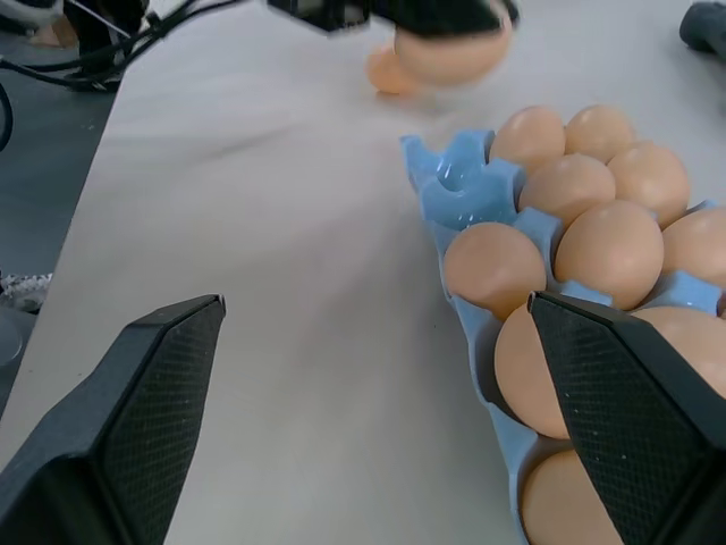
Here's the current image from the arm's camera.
What's the distance from my viewpoint to the point at (503,217)? Tell me briefly. Approximately 23.4 centimetres.
From the point at (503,217), how far is the point at (179,358)? Tell me briefly. They're about 19.6 centimetres apart.
If I'm looking through this camera, how far away is the point at (348,22)? Tell me briefly. About 22.5 centimetres from the camera.
Which one is farther, camera-wise: the point at (53,344) or the point at (184,365)? Tell me briefly. The point at (53,344) is farther.
Looking at this photo, what's the depth of the point at (655,386)? Tell me briefly. Somewhere near 6.3 centimetres.
distance camera the point at (179,358)
Tell me briefly. Roughly 7.7 centimetres from the viewpoint.
